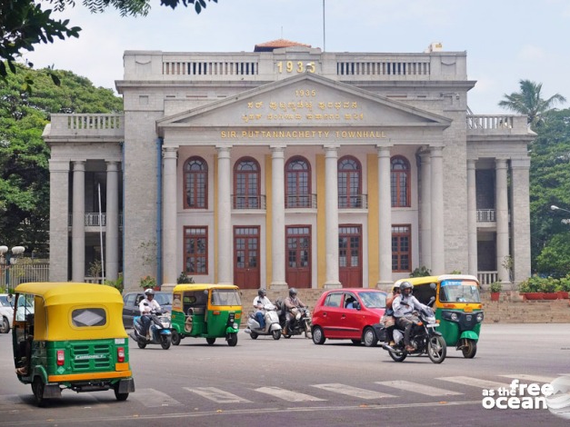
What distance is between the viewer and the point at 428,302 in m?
23.4

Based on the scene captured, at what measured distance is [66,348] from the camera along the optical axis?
13913mm

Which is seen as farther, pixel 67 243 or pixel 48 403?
pixel 67 243

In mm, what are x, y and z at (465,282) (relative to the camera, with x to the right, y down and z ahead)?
(3988, 1513, 23160)

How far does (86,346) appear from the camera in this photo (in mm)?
14056

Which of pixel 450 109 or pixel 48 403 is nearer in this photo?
pixel 48 403

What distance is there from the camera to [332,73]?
51.4 meters

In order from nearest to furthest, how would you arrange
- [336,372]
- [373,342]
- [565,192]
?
1. [336,372]
2. [373,342]
3. [565,192]

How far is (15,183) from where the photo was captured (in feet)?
193

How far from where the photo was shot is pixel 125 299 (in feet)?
119

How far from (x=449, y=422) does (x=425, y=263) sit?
37309mm

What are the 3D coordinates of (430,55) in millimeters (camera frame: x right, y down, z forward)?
(7194, -7801, 51939)

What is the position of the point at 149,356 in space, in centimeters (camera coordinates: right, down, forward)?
(-296, 313, 2290)

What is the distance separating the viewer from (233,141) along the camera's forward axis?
4642 centimetres

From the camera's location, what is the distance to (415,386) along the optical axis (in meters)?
15.4

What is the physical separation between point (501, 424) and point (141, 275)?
38733mm

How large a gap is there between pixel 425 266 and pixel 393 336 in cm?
2775

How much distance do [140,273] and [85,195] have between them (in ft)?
22.6

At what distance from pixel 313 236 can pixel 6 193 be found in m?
18.2

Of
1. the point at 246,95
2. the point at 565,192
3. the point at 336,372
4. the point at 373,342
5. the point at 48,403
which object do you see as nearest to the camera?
the point at 48,403

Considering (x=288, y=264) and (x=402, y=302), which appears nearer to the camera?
(x=402, y=302)

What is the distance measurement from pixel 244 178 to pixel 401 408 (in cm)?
3709

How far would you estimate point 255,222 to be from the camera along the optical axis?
4924 cm
